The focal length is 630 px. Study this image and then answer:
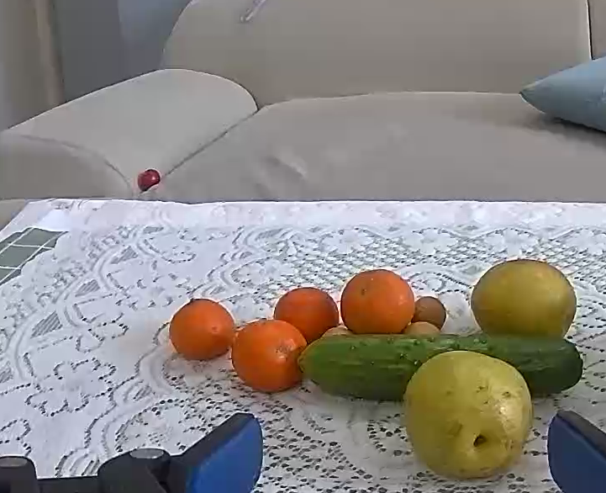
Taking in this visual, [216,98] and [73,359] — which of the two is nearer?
[73,359]

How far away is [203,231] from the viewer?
65.2 centimetres

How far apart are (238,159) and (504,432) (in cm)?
68.2

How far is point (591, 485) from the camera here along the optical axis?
0.344 ft

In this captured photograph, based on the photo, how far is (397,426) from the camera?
0.335 meters

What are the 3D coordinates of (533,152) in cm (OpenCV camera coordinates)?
(30.0, -12.6, 78.0)

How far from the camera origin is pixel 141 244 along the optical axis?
63.4 cm

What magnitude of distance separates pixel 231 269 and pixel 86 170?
1.444 ft

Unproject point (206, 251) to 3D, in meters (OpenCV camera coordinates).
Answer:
(-0.093, 0.005, 0.600)

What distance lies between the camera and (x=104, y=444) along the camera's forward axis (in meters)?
0.347

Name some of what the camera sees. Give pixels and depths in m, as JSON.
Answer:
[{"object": "counter", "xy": [82, 302], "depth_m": 0.526}]

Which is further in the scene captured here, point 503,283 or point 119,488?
point 503,283

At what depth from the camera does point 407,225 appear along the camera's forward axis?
2.004ft

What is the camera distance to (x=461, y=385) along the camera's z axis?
0.272 m

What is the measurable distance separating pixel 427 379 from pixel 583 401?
0.117 metres

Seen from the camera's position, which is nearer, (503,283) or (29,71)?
(503,283)

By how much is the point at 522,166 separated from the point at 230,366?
0.499 metres

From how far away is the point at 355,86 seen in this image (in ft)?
4.419
